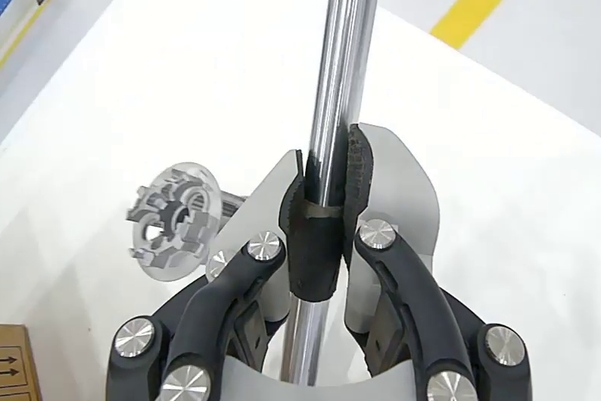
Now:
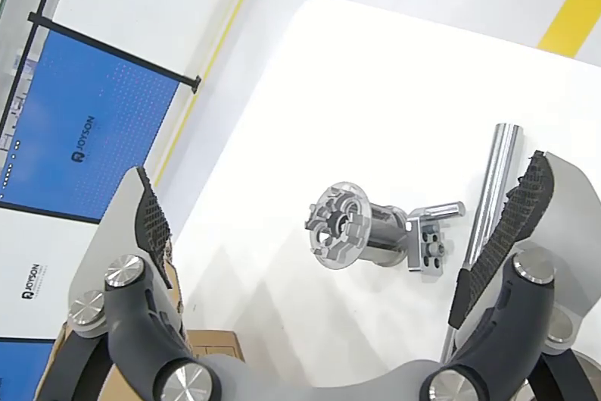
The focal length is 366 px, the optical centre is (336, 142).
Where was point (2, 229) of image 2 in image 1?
out of view
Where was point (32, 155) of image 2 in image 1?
out of view
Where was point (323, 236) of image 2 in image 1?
[152, 231]
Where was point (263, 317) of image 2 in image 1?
[66, 313]
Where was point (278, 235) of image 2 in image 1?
[98, 210]
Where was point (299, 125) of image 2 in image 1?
[153, 71]
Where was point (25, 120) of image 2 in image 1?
out of view
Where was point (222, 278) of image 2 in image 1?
[18, 252]
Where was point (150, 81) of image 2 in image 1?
out of view
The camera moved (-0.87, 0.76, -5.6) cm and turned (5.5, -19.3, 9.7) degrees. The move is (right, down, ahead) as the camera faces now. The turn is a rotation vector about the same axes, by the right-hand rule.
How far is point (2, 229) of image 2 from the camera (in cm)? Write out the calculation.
In image 1: out of view, so can't triangulate
Depth ~ 267.1 cm
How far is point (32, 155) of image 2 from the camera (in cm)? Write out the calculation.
In image 1: out of view, so can't triangulate
Depth ~ 256.4 cm
